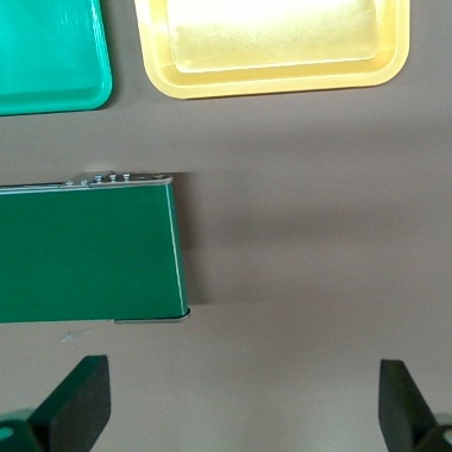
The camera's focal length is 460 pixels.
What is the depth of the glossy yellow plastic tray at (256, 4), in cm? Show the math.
Actual span ~ 26.6 cm
Opposite edges: (136, 7), (408, 7)
Apparent span = 408 - 136 = 272 px
Depth = focal length * actual span / apparent span = 460 * 26.6 / 272 = 45.0 cm
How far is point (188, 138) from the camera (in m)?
0.512
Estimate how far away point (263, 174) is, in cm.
52.1
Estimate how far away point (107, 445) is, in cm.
65.0
